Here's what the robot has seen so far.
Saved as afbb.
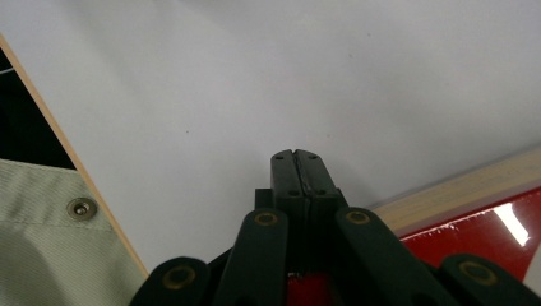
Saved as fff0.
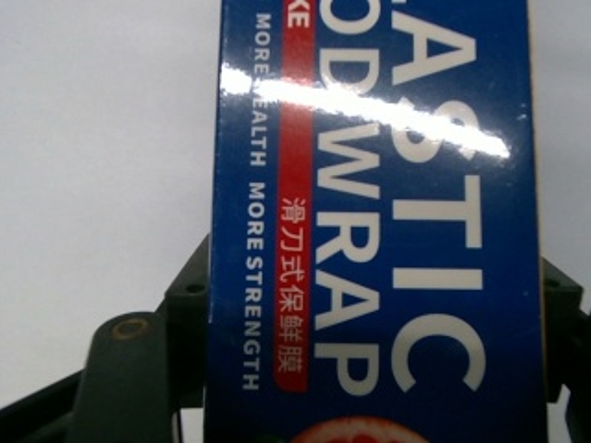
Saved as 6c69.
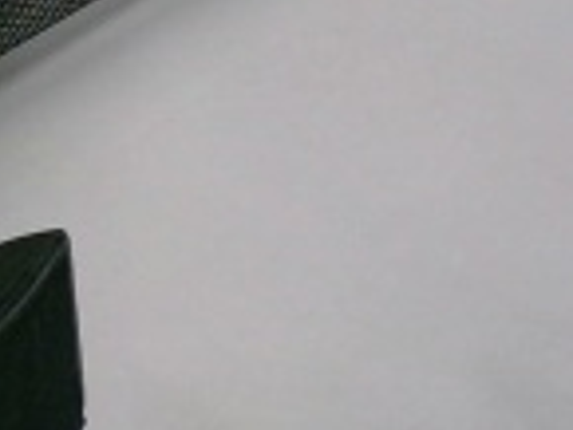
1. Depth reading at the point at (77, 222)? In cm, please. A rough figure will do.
~24 cm
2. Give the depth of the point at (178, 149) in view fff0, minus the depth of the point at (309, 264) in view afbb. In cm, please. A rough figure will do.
9 cm
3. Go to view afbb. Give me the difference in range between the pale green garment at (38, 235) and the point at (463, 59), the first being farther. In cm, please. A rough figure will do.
~6 cm
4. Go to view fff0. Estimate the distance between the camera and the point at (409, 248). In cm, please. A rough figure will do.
~7 cm
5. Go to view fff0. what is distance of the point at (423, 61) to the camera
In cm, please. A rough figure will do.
~7 cm
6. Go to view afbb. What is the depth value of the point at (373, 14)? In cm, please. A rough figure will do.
~13 cm
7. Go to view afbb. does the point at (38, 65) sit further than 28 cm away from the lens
No
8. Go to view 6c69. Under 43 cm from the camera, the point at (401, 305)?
Yes
